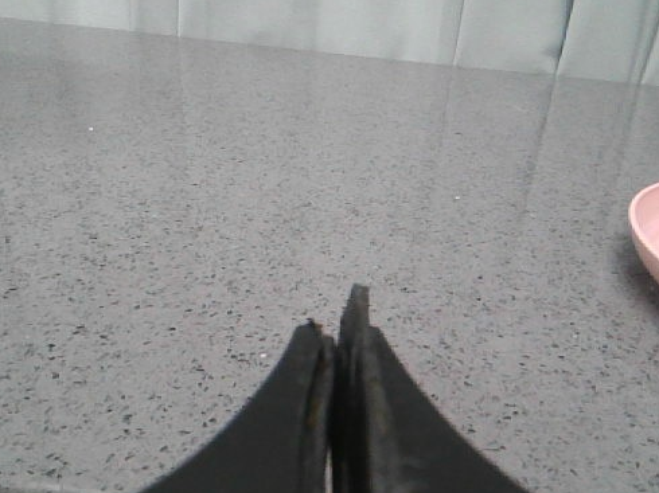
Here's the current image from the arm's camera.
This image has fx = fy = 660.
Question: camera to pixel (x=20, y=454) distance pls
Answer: about 20.0 cm

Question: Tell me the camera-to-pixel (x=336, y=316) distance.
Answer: about 27.4 cm

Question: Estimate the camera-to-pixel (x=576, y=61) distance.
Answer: about 72.7 cm

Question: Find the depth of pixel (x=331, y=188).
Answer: about 39.5 cm

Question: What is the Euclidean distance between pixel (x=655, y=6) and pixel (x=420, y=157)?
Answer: about 42.2 cm

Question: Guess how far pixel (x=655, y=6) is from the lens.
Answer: about 69.6 cm

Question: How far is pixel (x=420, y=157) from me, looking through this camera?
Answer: about 45.6 cm

